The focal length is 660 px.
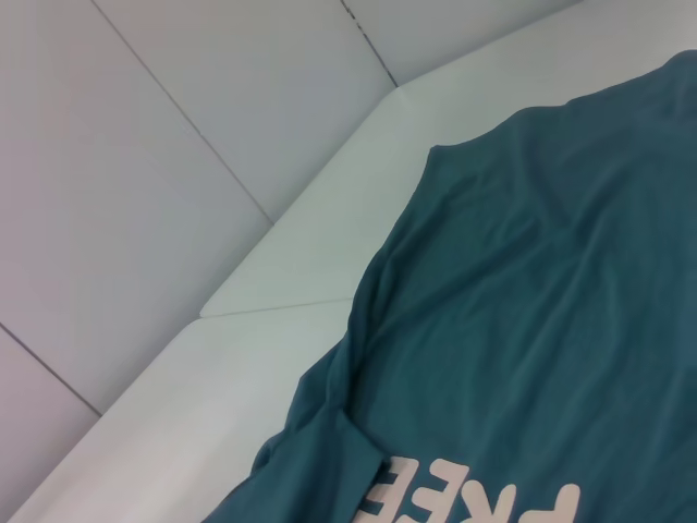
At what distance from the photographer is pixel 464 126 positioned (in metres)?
0.850

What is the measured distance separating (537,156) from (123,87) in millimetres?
600

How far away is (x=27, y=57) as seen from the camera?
0.857 meters

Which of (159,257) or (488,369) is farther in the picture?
(159,257)

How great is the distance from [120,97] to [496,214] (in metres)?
0.592

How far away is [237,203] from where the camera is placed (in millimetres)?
1046

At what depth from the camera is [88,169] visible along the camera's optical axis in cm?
90.0

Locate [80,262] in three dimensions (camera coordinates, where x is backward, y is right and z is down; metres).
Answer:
(-0.886, -0.366, -0.004)

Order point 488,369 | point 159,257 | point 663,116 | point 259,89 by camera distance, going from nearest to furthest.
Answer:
point 488,369, point 663,116, point 159,257, point 259,89

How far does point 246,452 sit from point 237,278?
419 millimetres

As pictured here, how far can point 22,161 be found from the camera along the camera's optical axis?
2.773 ft

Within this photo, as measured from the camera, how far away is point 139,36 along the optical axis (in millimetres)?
957

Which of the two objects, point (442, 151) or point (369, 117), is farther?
point (369, 117)

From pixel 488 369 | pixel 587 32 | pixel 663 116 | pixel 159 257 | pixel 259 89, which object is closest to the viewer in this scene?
pixel 488 369

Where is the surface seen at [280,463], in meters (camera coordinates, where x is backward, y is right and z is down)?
(-0.477, -0.054, 0.143)

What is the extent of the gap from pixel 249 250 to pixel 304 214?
124 mm

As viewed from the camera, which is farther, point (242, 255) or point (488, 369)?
point (242, 255)

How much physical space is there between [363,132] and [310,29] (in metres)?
0.199

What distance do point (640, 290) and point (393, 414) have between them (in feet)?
0.606

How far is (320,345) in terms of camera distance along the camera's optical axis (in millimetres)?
635

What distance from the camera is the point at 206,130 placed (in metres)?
1.018

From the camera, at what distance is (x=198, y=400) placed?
71.0cm

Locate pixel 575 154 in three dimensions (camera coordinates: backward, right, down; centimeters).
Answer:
(-60.5, 20.1, -10.1)
